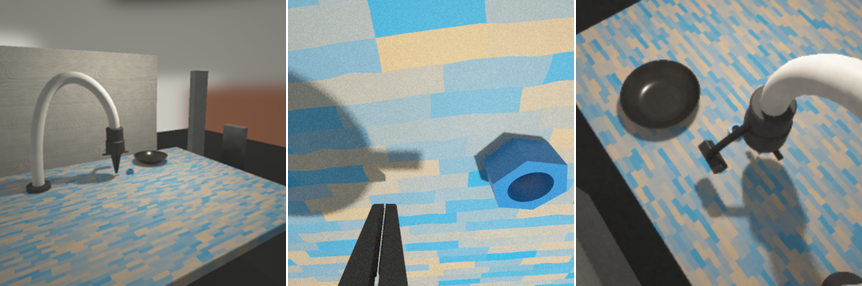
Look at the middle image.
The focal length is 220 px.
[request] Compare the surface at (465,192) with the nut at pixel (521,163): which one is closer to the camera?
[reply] the nut at pixel (521,163)
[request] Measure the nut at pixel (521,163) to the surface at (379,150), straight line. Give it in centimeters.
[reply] 6.6 cm
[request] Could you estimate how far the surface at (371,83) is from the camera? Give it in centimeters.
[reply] 8.6 cm
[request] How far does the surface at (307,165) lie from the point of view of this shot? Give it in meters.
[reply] 0.110 m
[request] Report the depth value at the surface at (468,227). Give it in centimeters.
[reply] 15.5 cm
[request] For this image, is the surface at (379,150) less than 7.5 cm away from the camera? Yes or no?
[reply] no
